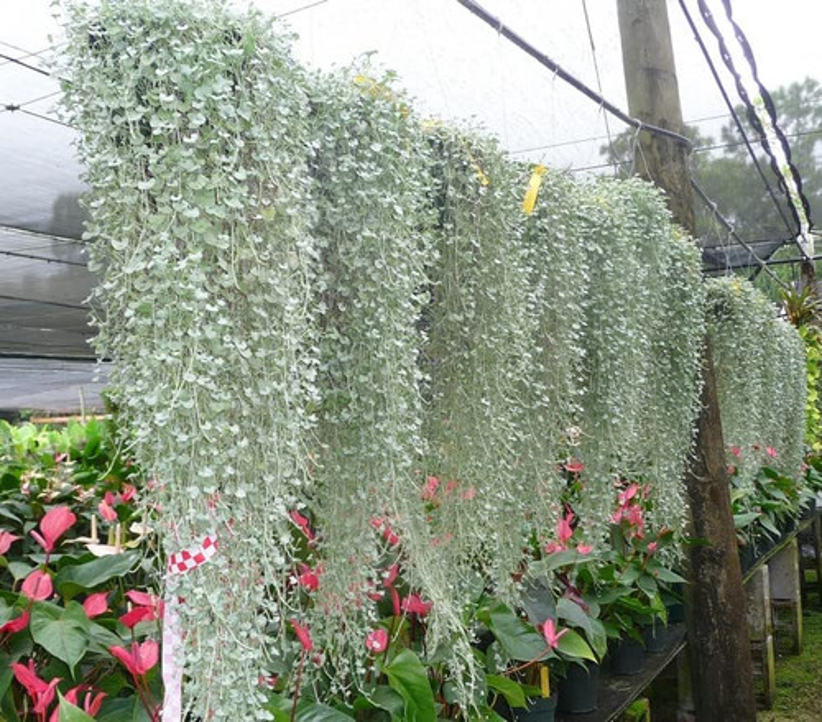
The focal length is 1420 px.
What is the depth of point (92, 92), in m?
2.278
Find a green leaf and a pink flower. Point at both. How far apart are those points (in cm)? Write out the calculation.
Green leaf: pixel (94, 573), depth ~ 277.6 cm
Pink flower: pixel (35, 686), depth ~ 251.4 cm
Gap in the image plane ~ 16.8 cm
Depth gap = 277.6 - 251.4 = 26.2 cm
Straight-line distance = sqrt(gap in the image plane**2 + depth gap**2) = sqrt(16.8**2 + 26.2**2) = 31.1 cm
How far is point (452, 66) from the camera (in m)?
3.337
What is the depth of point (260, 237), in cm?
233.5
